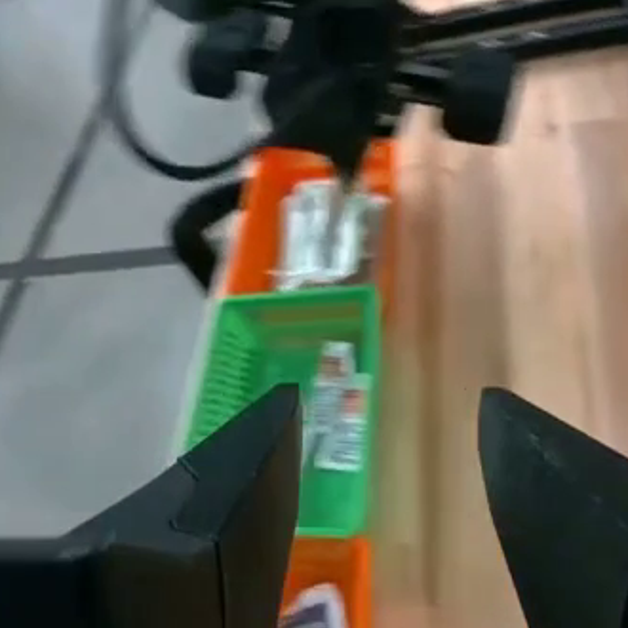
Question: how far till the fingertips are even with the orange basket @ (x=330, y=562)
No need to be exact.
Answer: ~16 centimetres

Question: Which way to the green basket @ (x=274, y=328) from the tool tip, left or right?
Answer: left

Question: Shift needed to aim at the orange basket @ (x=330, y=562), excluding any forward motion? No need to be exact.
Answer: left by 2 centimetres and down by 18 centimetres

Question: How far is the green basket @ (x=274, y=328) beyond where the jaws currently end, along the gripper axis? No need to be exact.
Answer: ~30 centimetres

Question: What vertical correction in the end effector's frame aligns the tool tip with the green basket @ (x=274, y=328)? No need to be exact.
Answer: down by 10 centimetres

